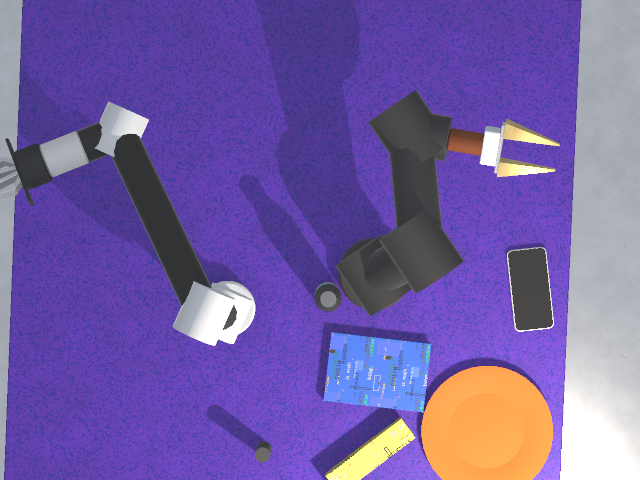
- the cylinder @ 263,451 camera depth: 11 feet
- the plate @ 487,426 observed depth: 11 feet
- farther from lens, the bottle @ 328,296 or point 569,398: Point 569,398
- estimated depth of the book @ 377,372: 11 feet
